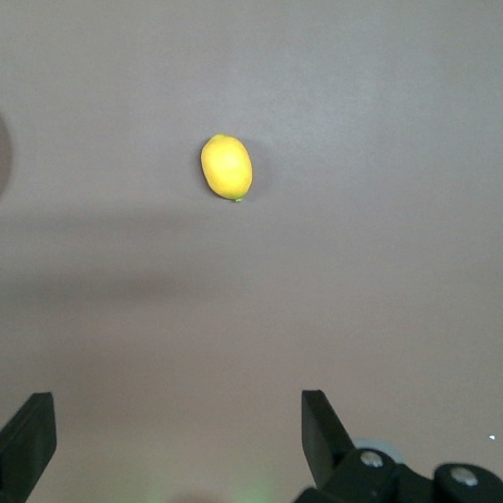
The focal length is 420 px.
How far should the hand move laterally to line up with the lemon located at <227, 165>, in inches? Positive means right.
1.6
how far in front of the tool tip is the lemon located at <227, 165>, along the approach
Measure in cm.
38.6
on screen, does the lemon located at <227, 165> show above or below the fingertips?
above
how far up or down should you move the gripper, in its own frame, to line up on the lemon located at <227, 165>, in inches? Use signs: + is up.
4.5
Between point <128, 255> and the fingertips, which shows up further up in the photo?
point <128, 255>
